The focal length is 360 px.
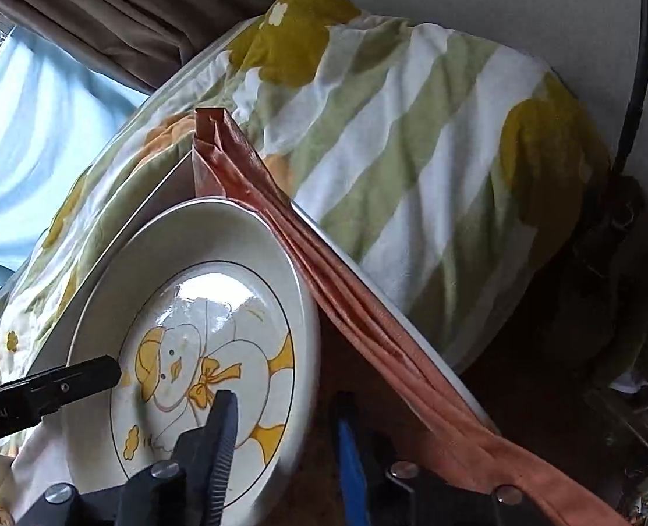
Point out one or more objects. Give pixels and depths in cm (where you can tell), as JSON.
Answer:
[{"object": "black cable", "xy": [641, 60]}, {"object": "plate", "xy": [187, 229], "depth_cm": 18.0}]

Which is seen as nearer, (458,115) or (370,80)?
(458,115)

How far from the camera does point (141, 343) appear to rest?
18.7cm

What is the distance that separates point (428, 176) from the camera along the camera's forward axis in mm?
374

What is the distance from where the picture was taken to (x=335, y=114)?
18.85 inches

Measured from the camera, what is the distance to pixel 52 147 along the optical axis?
1.012m

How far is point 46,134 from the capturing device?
0.974 metres

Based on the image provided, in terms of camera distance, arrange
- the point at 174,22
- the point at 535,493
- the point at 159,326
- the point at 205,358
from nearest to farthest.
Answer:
1. the point at 535,493
2. the point at 205,358
3. the point at 159,326
4. the point at 174,22

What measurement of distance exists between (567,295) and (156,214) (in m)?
0.609

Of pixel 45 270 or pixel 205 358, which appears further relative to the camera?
pixel 45 270

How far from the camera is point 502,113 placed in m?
0.350

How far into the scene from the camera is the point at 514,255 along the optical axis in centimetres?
38.1

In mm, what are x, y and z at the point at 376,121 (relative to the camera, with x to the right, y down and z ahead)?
(72, -186, 438)

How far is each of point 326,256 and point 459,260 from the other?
10.92 inches

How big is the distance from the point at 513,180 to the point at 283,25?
1.435 ft

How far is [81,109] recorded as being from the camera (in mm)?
1016

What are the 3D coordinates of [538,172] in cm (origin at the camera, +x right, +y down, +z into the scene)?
(24.4, -10.9, 34.4)

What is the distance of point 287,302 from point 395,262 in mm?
231
